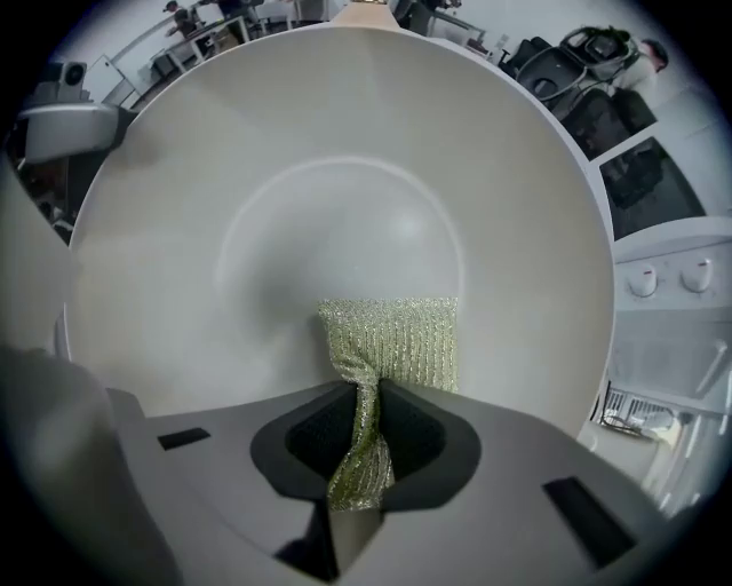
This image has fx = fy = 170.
[request] What's the straight distance from the scrubber located at (394,338) over to the spot at (375,403)? No need to be exact. If something is missing from the image, reply "can't see it".
[reply] ~0.04 meters
